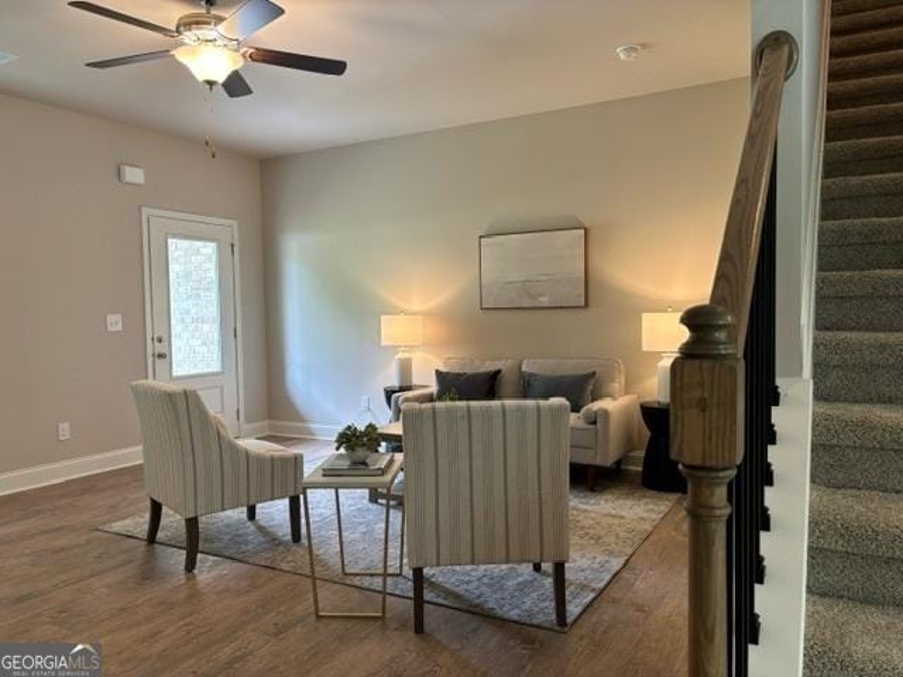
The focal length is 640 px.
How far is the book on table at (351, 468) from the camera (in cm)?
275.0
